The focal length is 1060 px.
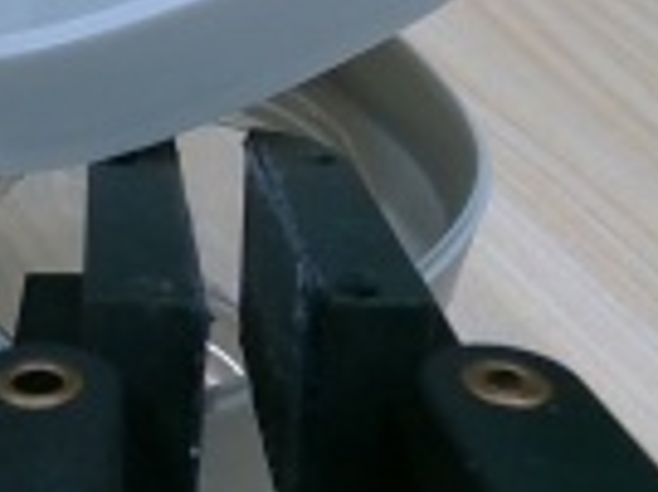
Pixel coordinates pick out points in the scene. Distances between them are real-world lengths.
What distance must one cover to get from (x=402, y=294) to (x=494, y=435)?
13mm

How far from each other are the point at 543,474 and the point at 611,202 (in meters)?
0.218

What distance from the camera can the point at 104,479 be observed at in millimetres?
63

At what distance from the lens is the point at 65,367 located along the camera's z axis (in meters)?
0.072

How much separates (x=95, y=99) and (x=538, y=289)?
0.577 feet

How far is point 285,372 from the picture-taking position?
86 mm

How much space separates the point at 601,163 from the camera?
28.4 cm

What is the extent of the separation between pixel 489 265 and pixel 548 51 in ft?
0.248

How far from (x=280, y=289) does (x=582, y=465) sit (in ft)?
0.093

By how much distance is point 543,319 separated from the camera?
10.05 inches

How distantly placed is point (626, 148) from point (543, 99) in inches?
0.94

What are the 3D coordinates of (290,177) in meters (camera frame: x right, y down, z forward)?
(-0.004, -0.006, 0.097)

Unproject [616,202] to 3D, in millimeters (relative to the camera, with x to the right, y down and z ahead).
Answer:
(68, -12, 277)

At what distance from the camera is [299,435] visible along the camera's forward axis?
0.082 meters

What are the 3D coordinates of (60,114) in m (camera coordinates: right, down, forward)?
(-0.026, -0.013, 0.099)

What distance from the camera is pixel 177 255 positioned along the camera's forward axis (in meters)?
0.086

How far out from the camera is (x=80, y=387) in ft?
0.231

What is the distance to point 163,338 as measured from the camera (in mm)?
78
